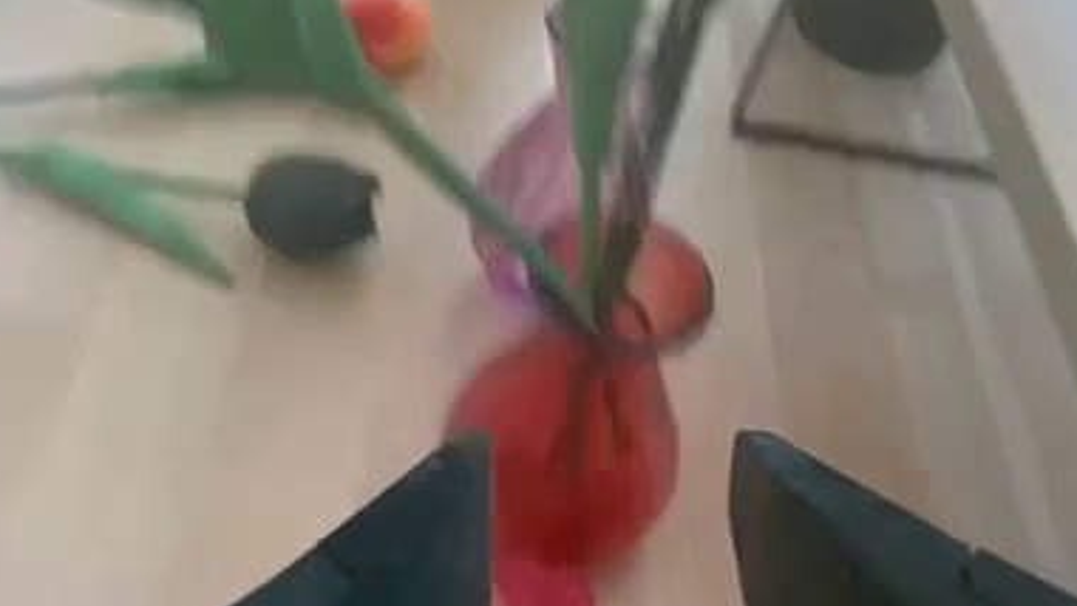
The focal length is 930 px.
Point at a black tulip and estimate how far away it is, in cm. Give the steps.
Pixel: (310, 193)
Endpoints: (244, 204), (372, 213)
Size in pixels = √((372 - 244)² + (213 - 204)²) = 128 px
Physical size ≈ 4.3 cm
Depth = focal length · physical size / size in pixels = 930 · 4.3 / 128 = 31.2 cm
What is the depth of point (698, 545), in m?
0.28
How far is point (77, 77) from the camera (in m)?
0.37
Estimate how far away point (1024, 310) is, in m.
0.37
